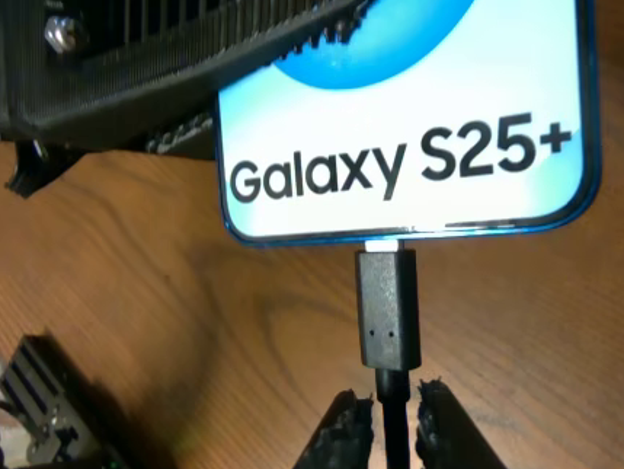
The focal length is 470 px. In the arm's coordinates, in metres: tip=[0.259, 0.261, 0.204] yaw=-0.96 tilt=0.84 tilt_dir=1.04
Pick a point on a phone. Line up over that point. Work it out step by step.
Phone: at (415, 133)
Spot straight below the gripper: (379, 429)
Offset right in the image ~ 0.019 m
Offset up in the image ~ 0.049 m
Image right, in the arm's axes = (cos(yaw), sin(yaw)) = (cos(-0.96), sin(-0.96)) = (0.574, -0.819)
Image up, in the arm's axes = (-sin(yaw), cos(yaw)) = (0.819, 0.574)
Move = offset right * image right + offset up * image up = 0.019 * (0.574, -0.819) + 0.049 * (0.819, 0.574) = (0.051, 0.013) m
Target = tip + move = (0.259, 0.261) + (0.051, 0.013) = (0.310, 0.274) m
Distance to move = sqrt(0.051**2 + 0.013**2) = 0.053 m
Lined up before moving (within 0.02 m)? 0.053 >= 0.02, so no
